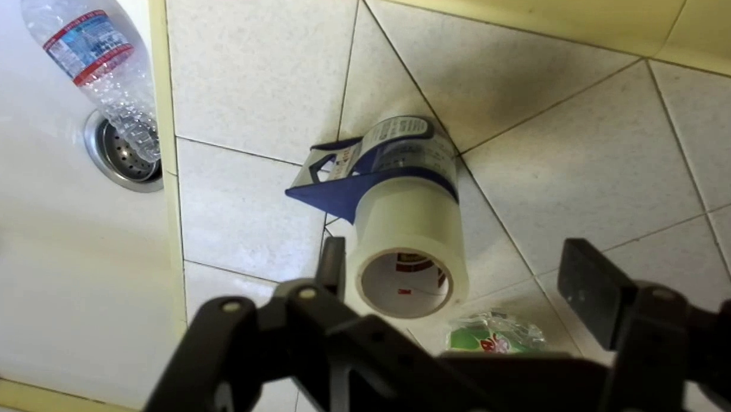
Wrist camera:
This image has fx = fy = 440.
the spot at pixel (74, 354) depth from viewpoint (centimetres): 53
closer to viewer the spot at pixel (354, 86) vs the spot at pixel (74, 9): spot at pixel (354, 86)
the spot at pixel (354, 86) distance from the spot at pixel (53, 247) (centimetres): 57
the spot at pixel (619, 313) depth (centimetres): 12
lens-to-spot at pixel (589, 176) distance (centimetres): 26
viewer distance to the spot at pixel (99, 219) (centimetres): 59
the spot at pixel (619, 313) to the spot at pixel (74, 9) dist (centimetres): 48
